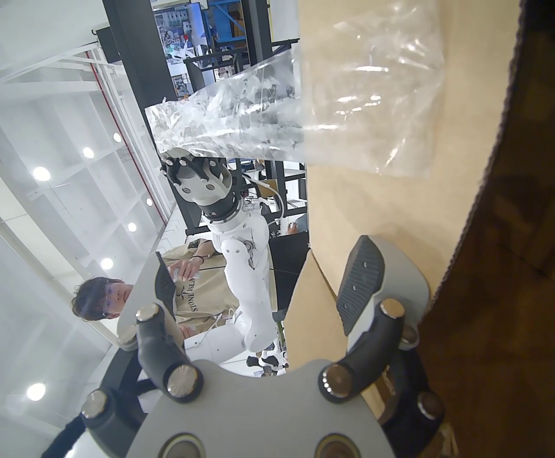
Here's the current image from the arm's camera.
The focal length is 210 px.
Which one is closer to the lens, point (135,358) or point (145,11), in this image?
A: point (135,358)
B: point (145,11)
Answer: A: point (135,358)
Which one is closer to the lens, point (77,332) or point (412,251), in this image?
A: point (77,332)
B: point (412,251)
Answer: B: point (412,251)
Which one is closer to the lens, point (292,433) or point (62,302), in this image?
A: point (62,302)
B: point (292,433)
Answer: B: point (292,433)
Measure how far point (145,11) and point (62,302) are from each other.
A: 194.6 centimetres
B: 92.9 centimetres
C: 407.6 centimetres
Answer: C: 407.6 centimetres
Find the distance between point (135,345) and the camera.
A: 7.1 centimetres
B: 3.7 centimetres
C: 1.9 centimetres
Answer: A: 7.1 centimetres
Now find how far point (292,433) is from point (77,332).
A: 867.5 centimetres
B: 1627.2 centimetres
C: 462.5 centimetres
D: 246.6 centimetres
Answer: C: 462.5 centimetres
